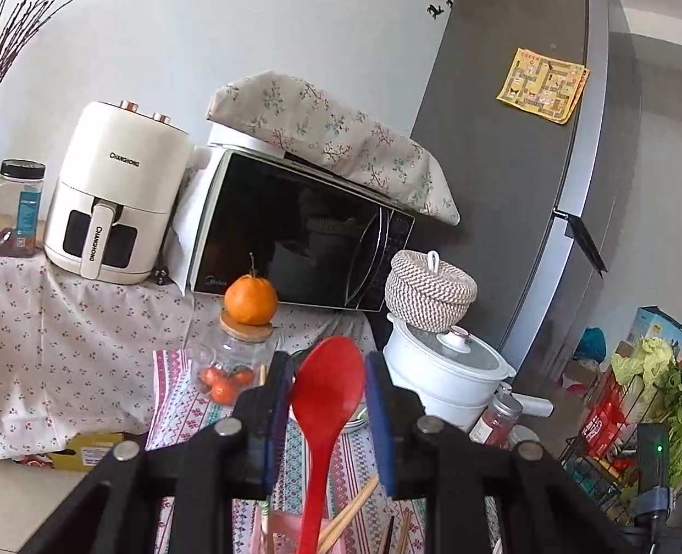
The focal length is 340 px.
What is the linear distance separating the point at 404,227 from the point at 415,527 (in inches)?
23.18

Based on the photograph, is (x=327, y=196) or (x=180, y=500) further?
(x=327, y=196)

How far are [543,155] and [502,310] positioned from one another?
39.0cm

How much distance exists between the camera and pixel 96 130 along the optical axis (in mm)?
389

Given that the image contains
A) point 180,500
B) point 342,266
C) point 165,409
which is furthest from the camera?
point 342,266

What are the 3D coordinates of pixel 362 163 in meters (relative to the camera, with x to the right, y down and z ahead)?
(0.041, -0.208, 0.598)

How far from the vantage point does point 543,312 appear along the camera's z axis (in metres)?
0.651

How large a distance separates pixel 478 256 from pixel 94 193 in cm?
82.5

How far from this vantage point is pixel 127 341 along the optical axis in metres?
0.508

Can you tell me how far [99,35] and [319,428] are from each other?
0.858m

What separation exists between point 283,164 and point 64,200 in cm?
38.0

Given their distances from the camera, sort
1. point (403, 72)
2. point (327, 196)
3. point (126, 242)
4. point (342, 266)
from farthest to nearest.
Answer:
point (403, 72)
point (342, 266)
point (327, 196)
point (126, 242)

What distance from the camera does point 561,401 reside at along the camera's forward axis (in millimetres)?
1955

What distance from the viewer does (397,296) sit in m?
0.580

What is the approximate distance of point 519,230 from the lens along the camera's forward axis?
0.718m

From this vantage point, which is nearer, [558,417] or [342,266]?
[342,266]

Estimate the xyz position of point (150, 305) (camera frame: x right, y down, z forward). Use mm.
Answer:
(-331, 50, 524)

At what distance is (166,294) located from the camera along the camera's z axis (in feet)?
1.778

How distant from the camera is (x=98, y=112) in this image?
385 mm

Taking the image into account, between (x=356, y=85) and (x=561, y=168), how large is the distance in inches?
24.08

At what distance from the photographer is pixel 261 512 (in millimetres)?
206

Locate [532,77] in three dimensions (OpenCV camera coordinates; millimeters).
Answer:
(519, -532, 680)
